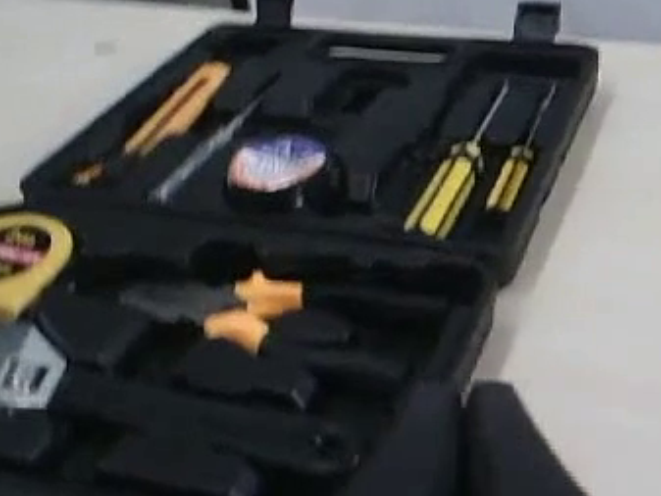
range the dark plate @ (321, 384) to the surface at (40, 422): not found
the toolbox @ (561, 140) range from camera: 506 mm
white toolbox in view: no
